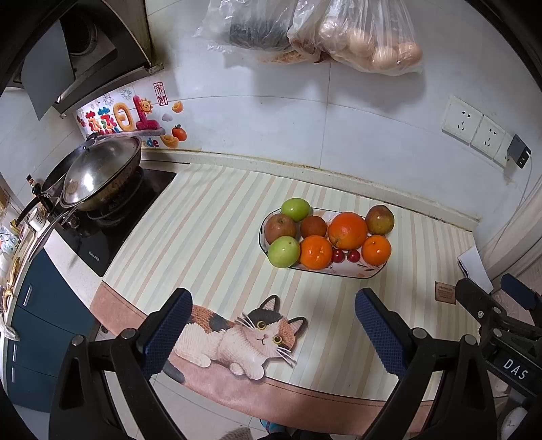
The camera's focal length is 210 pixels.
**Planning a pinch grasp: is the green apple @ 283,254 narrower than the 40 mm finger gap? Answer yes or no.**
no

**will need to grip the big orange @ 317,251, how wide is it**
58 mm

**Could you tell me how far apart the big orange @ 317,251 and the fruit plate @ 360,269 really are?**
111 mm

